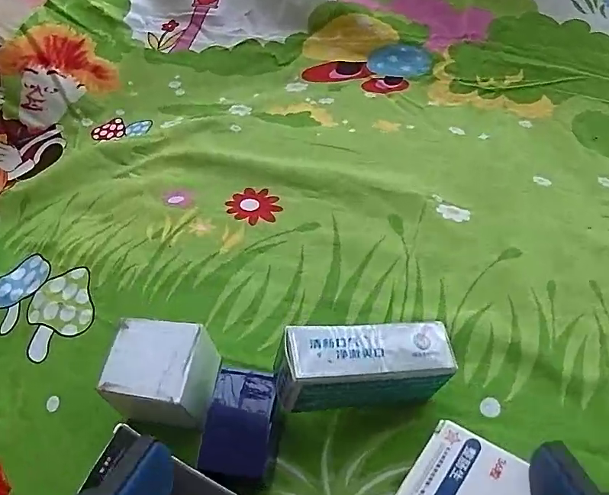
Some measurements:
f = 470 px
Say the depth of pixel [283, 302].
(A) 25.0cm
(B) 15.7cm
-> A
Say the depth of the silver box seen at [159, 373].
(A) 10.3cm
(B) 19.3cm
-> B
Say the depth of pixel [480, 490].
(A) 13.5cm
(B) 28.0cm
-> A
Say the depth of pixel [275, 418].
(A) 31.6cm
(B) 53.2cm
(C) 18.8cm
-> C
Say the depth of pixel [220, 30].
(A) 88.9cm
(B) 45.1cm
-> B
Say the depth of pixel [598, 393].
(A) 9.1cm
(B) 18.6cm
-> B
